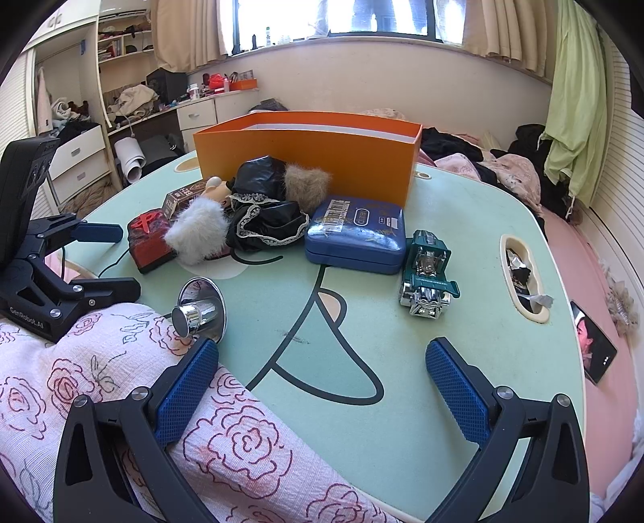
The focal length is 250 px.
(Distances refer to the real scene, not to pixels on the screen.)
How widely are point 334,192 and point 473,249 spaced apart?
12.8 centimetres

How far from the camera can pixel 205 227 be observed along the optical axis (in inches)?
6.10

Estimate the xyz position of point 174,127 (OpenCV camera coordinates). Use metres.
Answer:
(-1.062, -1.062, 1.364)

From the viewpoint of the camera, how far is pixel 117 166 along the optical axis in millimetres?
1178

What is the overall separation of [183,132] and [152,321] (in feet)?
5.496

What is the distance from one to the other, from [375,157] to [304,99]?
1.432 m

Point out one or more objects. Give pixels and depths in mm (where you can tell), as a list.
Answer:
- phone (596, 348)
- green toy car (429, 274): 140 mm
- blue tin (354, 237): 153 mm

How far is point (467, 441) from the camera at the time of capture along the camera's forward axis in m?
0.078

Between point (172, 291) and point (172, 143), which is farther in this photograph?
point (172, 143)

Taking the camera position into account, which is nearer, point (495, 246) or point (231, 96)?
point (495, 246)

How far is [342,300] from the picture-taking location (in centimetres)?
14.4

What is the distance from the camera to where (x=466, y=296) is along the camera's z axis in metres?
0.143

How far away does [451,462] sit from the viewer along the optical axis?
2.87 inches

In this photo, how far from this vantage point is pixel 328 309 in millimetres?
139

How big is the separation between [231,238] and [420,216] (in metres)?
0.163

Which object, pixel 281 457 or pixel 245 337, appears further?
pixel 245 337

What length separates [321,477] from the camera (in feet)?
0.217

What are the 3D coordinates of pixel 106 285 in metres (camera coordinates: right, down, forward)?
(-0.140, 0.008, 0.119)
